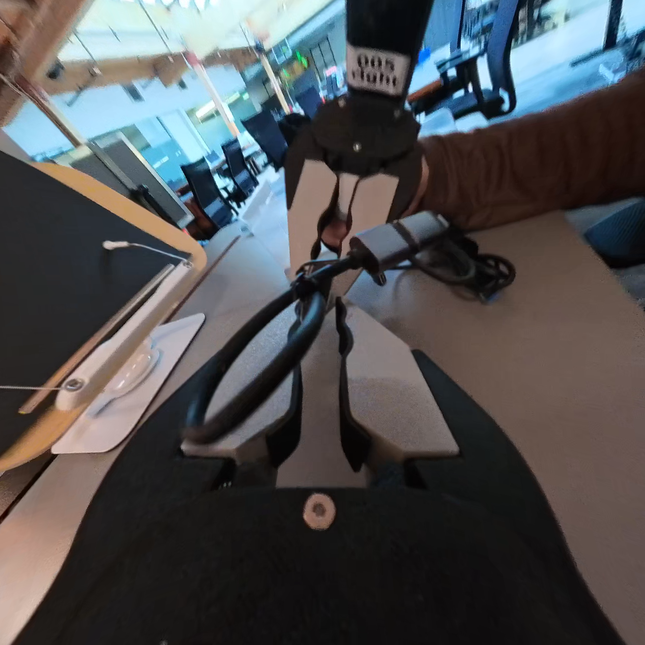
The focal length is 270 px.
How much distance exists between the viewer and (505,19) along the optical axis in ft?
4.759

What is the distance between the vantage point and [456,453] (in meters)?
0.063

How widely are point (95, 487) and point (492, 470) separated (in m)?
0.365

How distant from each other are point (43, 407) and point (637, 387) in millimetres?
407

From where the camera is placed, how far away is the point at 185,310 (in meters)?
0.511

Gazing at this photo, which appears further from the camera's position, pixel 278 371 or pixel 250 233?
pixel 250 233

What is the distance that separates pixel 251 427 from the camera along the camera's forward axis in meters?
0.069

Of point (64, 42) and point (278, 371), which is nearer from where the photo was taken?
point (278, 371)

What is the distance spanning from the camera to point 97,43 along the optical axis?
4505mm

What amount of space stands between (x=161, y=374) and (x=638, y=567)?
1.410ft

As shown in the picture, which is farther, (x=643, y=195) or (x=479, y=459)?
(x=643, y=195)

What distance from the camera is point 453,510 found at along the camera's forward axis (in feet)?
0.164

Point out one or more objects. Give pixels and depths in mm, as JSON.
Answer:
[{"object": "brown sleeve", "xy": [523, 157], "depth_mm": 244}]

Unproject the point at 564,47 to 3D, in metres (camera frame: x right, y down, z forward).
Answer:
(2.788, -3.159, 3.113)

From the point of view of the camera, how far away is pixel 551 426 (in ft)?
0.467

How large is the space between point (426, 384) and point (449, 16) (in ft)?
19.936

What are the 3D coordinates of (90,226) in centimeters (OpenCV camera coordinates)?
(-29.0, -12.0, 33.8)

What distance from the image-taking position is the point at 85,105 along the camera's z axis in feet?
15.711
